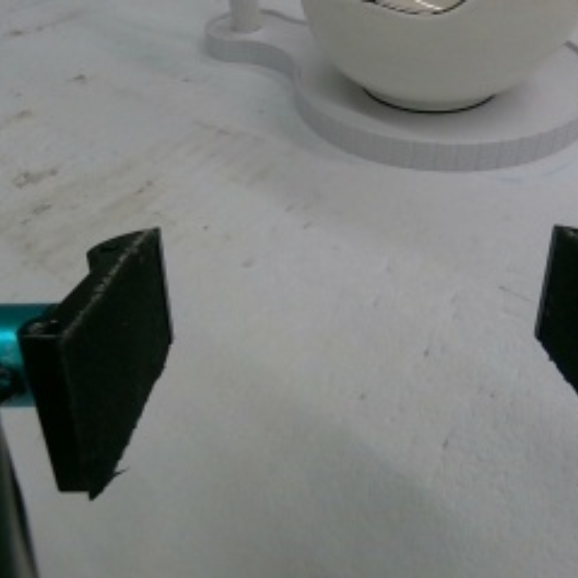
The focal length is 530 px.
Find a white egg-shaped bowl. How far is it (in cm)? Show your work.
Location: (432, 61)
Opposite edges: (326, 55), (550, 55)
Size in pixels = 550 - 326 = 224 px
Real size ≈ 10.1 cm
Depth = focal length × real size / size in pixels = 530 × 10.1 / 224 = 23.9 cm
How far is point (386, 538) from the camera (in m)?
0.136
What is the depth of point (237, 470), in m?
0.151
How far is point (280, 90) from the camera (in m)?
0.315
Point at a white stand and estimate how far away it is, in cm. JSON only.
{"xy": [531, 121], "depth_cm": 25.4}
